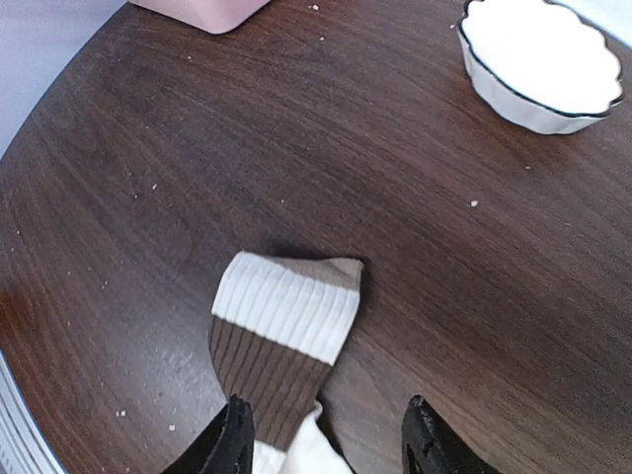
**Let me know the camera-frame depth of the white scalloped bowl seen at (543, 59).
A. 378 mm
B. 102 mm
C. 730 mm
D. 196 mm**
D. 196 mm

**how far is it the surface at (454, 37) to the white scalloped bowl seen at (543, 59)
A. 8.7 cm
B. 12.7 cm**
A. 8.7 cm

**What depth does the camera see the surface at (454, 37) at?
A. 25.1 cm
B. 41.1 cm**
A. 25.1 cm

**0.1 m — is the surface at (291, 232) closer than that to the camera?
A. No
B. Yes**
A. No

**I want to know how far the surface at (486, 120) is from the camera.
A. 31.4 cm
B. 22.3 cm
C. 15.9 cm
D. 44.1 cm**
B. 22.3 cm

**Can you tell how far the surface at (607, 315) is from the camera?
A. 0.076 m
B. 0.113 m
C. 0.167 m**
C. 0.167 m

